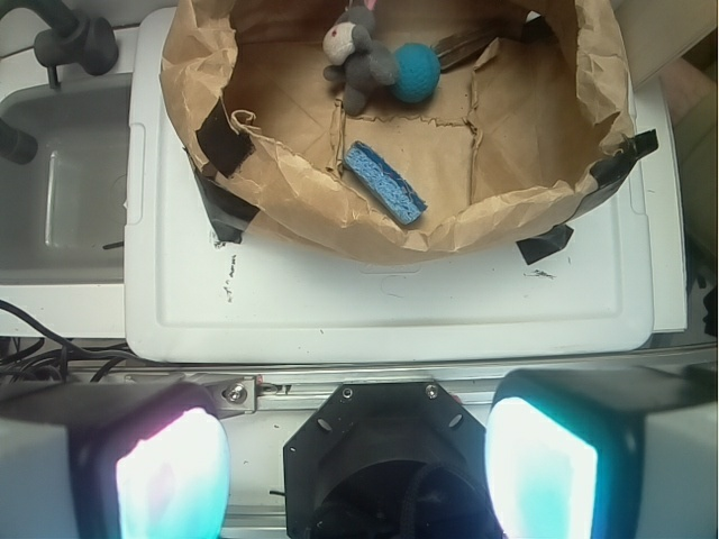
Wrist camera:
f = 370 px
Operator: What is the depth value of pixel column 495, row 309, in inches? Reply in plain English.
Robot: The z-distance from the camera to pixel column 495, row 309 is 10.8 inches.
Operator: Between pixel column 39, row 289 and pixel column 622, row 298, how far is it, in inches? Reply in plain English.
Robot: A straight line from pixel column 622, row 298 to pixel column 39, row 289 would be 18.5 inches long.
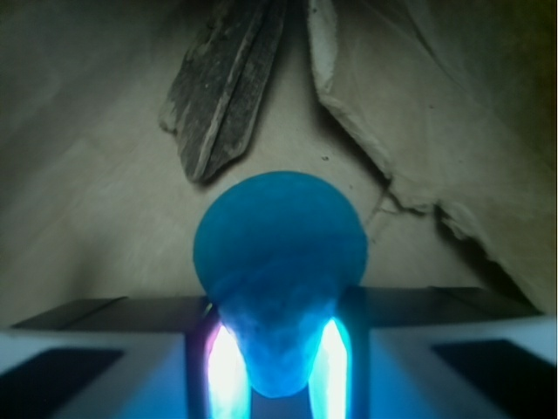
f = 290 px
Operator: What is the depth value of pixel column 547, row 300, in inches? Reply in plain English.
Robot: The z-distance from the camera to pixel column 547, row 300 is 2.9 inches.
Operator: Between pixel column 27, row 281 and pixel column 378, row 195, how far is it, in inches? Reply in plain English.
Robot: A straight line from pixel column 378, row 195 to pixel column 27, row 281 would be 3.8 inches long.
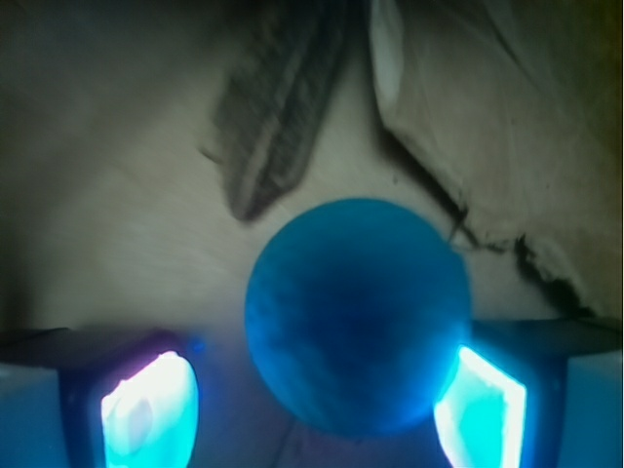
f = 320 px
Operator: What is the depth value of pixel column 299, row 211, in inches? Reply in plain English.
Robot: The z-distance from the camera to pixel column 299, row 211 is 3.1 inches.
Operator: Between pixel column 218, row 379 and pixel column 534, row 153, how far is it, in inches? Reply in plain English.
Robot: A straight line from pixel column 534, row 153 to pixel column 218, row 379 would be 4.0 inches long.
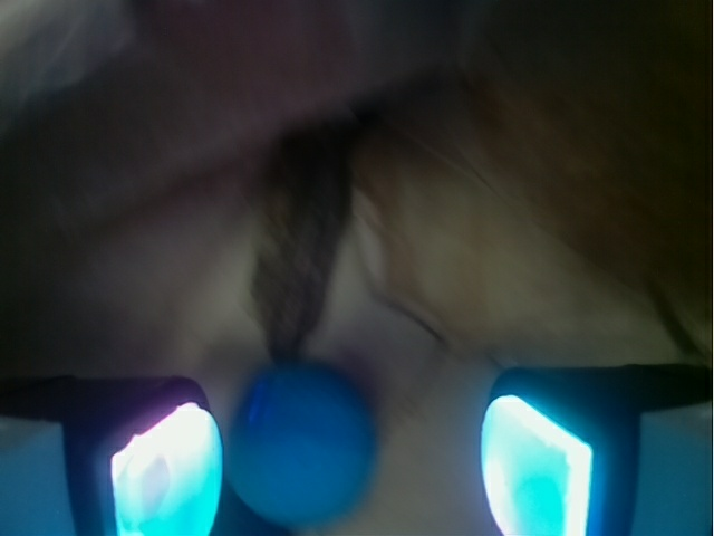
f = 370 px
Operator: What is the depth value of pixel column 388, row 436, in inches? Reply in plain English.
Robot: The z-distance from the camera to pixel column 388, row 436 is 4.7 inches.
Operator: Between pixel column 430, row 355 and pixel column 333, row 170, how far is it, in inches? Reply in plain English.
Robot: A straight line from pixel column 333, row 170 to pixel column 430, row 355 would be 2.7 inches long.
